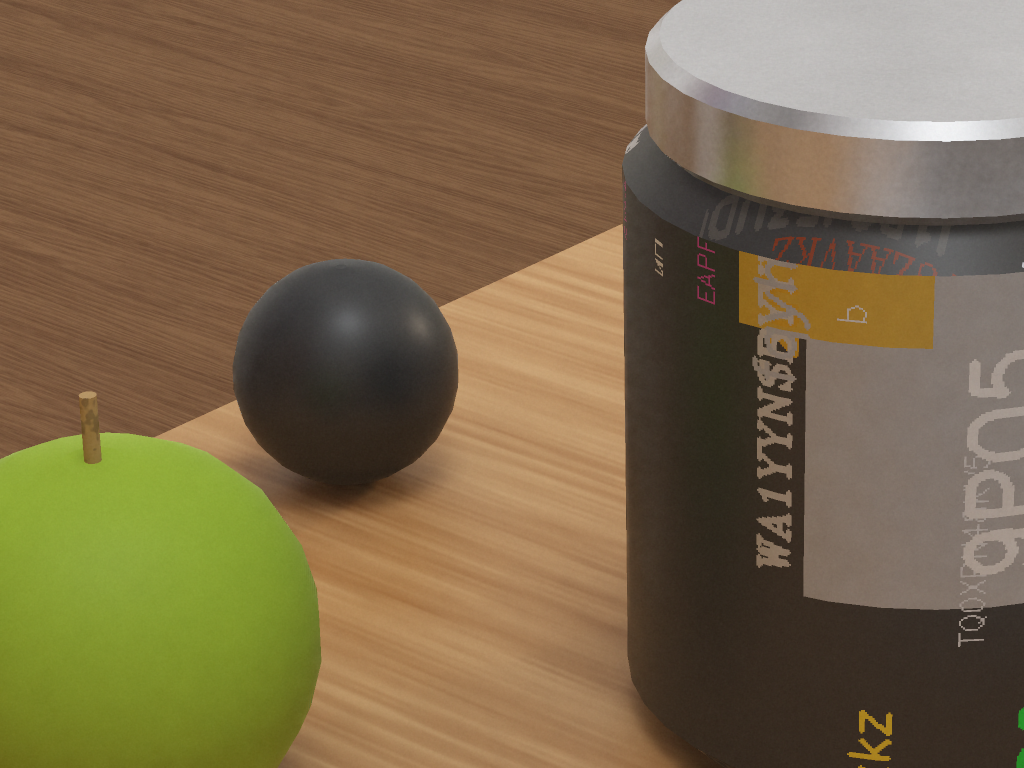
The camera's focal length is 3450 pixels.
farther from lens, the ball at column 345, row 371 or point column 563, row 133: point column 563, row 133
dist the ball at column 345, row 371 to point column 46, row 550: 12 cm
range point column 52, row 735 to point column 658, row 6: 317 cm
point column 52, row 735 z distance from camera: 47 cm
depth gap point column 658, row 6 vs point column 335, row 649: 304 cm
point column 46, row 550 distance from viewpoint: 47 cm
